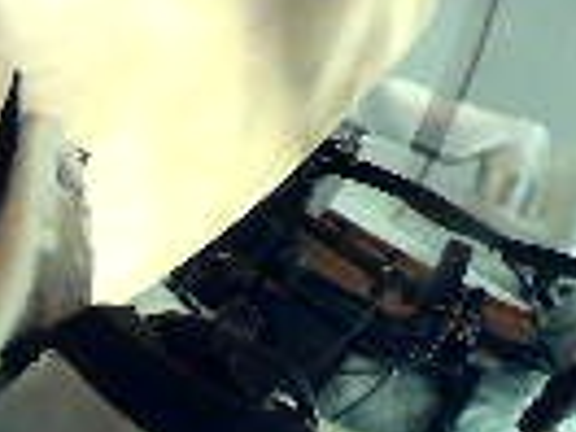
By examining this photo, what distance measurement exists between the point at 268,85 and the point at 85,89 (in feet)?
0.410

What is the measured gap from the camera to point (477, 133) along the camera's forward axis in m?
0.462

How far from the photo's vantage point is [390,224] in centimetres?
184.1

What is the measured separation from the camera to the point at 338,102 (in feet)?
1.134

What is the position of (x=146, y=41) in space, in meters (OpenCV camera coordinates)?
(-0.051, -0.058, 0.101)

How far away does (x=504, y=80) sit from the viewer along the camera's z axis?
1113 mm

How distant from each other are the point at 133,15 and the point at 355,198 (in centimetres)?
185.0

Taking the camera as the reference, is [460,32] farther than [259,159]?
Yes

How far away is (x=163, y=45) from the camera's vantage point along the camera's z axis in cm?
10.9

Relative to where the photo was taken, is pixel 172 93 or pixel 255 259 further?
pixel 255 259

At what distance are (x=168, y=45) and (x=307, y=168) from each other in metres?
0.456

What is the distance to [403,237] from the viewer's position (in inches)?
71.52

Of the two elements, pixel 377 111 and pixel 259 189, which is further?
pixel 377 111

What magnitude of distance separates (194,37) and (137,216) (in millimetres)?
102

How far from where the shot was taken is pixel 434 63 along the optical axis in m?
1.188

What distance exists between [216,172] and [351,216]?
1693 millimetres

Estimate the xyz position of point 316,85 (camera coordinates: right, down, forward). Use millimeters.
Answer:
(26, -103, 267)

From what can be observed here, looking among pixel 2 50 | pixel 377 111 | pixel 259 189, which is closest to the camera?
pixel 2 50

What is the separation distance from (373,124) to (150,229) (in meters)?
0.406

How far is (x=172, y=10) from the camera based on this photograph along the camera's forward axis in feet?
0.330

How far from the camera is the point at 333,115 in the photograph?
1.182ft

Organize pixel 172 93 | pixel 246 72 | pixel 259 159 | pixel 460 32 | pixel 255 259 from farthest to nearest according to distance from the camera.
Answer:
pixel 460 32 > pixel 255 259 > pixel 259 159 > pixel 246 72 > pixel 172 93

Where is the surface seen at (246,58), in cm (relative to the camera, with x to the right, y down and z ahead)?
(-2.0, -7.9, 16.1)
